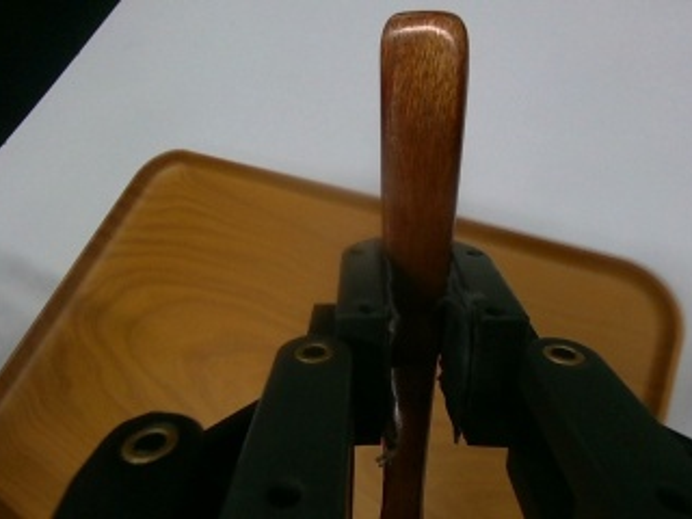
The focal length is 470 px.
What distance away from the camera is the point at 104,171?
1.354 feet

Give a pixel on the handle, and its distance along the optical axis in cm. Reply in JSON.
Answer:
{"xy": [424, 163], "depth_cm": 7.9}

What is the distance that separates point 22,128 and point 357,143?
0.365 m

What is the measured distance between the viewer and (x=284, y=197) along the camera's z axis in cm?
33.6

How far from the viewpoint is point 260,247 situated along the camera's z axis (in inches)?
12.72

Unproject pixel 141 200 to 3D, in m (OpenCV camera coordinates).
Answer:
(-0.162, -0.047, 0.380)

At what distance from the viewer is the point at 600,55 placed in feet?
1.014

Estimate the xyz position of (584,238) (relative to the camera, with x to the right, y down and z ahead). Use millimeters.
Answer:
(134, -12, 258)

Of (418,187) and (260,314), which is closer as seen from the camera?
(418,187)

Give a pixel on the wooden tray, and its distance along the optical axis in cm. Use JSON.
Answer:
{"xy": [178, 325], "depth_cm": 31.6}

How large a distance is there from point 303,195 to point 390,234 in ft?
0.820

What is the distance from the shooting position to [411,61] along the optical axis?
72 mm

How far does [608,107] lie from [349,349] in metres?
0.294

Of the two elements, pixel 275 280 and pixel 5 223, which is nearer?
pixel 275 280

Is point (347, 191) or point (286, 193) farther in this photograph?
point (286, 193)

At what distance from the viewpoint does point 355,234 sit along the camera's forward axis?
0.304 m

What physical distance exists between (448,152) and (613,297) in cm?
20.5

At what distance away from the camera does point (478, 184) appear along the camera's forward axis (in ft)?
0.966

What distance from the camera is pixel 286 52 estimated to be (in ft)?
1.343
